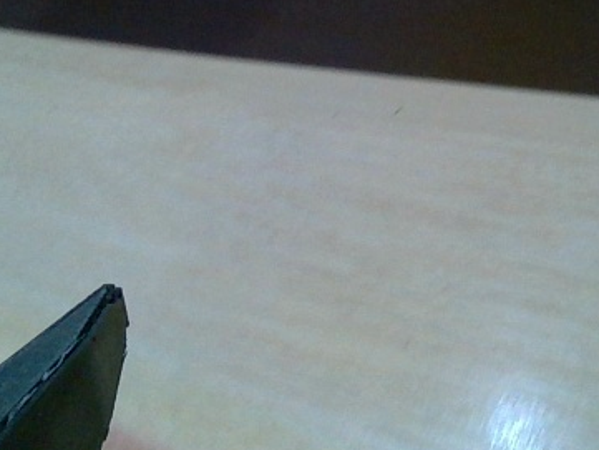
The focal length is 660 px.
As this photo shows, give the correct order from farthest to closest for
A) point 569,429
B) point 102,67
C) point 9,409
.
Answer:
point 102,67 → point 569,429 → point 9,409

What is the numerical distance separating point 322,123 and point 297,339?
99mm

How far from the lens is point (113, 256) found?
24.8 cm

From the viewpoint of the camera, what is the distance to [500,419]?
0.171 metres

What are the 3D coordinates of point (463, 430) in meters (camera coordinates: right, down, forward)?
(0.042, 0.052, 0.172)

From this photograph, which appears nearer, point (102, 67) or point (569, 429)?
point (569, 429)

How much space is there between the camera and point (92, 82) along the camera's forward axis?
0.336 m

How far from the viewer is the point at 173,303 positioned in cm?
22.5

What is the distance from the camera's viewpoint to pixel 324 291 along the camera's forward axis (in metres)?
0.213

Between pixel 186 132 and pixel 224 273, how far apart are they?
3.32 inches

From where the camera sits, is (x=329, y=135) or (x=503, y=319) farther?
(x=329, y=135)

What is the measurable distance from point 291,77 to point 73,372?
8.92 inches

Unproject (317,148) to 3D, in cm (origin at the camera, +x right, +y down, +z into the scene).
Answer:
(0.7, -3.0, 25.9)

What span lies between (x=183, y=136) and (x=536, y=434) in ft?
0.607

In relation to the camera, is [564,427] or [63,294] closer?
[564,427]

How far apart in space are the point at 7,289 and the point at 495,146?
0.185 metres

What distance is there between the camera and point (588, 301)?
7.33 inches

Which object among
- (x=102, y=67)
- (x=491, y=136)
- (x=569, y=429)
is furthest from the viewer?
(x=102, y=67)

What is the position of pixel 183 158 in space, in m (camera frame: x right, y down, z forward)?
(-0.048, -0.028, 0.275)

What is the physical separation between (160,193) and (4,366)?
18.4 centimetres

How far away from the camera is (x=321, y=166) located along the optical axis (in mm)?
251

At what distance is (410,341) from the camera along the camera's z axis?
0.193 metres

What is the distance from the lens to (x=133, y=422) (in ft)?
0.651
